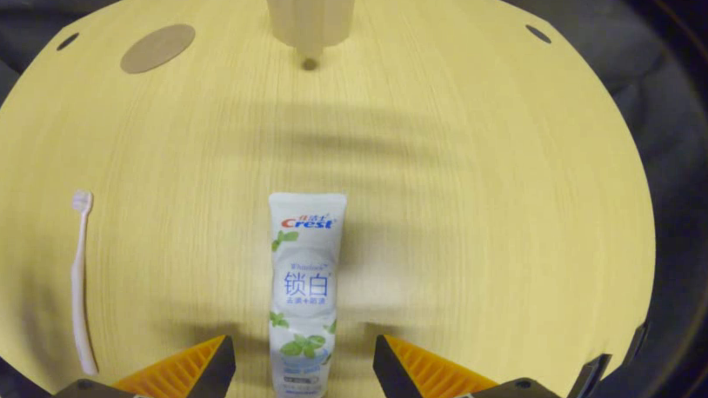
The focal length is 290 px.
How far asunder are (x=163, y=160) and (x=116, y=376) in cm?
19.1

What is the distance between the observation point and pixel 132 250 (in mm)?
146

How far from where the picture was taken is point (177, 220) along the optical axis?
158 millimetres

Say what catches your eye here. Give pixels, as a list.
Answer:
- toothpaste (305,299)

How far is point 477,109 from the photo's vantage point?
218 mm

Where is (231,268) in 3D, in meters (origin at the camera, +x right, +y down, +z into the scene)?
(-0.072, 0.046, 0.154)

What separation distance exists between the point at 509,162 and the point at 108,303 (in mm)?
325

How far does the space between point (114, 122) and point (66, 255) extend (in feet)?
0.439

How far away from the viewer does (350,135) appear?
0.629 feet

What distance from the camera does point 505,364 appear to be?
160 millimetres

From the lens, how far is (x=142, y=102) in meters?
0.181

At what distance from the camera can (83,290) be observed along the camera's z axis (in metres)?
0.129

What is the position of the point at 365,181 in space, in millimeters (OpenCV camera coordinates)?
(8, -13, 183)

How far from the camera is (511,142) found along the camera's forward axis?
213mm

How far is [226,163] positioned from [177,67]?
13.3 cm
